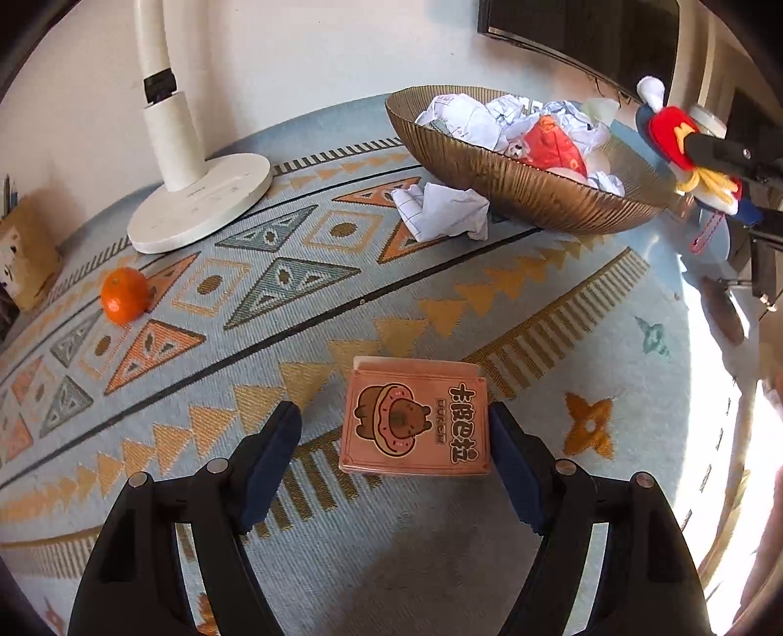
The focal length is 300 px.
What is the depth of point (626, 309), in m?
0.165
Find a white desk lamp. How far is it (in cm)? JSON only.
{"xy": [199, 197], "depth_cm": 21.1}
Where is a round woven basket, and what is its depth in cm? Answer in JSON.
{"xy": [544, 199], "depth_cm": 14.2}
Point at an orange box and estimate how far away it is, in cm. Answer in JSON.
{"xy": [414, 416], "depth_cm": 10.5}
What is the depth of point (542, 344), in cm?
14.9
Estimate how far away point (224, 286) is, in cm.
17.0
